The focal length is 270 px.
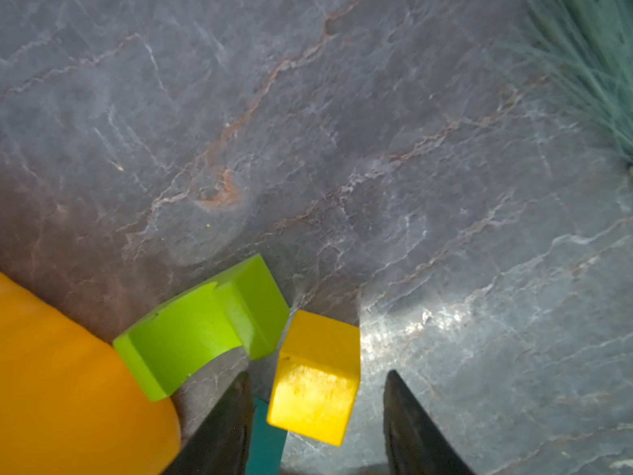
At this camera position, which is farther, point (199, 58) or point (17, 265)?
point (17, 265)

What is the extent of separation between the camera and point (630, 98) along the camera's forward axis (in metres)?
0.09

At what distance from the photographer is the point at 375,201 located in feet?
0.35

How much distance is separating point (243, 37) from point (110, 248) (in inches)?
4.09

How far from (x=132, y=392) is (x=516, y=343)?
165mm

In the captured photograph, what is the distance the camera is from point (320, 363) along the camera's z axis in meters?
0.10

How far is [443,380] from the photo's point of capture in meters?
0.12

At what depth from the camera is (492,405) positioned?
0.398ft

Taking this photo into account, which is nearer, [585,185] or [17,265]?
[585,185]

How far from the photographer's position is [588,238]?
0.326ft

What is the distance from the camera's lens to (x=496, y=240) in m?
0.10

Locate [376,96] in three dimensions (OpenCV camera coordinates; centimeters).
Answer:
(2.1, -4.7, 9.7)

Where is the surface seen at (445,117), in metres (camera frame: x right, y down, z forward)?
(0.045, -0.039, 0.096)

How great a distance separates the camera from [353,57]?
0.10 meters

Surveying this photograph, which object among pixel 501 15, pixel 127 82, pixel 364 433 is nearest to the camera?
pixel 501 15

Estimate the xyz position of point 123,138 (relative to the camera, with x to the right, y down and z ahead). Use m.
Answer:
(-0.080, -0.039, 0.113)

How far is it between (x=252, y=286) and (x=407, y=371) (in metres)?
0.08

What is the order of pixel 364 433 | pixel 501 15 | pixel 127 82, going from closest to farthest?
pixel 501 15 < pixel 127 82 < pixel 364 433

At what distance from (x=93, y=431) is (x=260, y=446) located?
64 mm

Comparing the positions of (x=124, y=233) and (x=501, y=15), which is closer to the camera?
(x=501, y=15)

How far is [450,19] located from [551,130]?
4.8cm

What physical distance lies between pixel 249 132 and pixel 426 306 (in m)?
0.10

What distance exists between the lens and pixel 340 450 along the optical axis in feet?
0.46
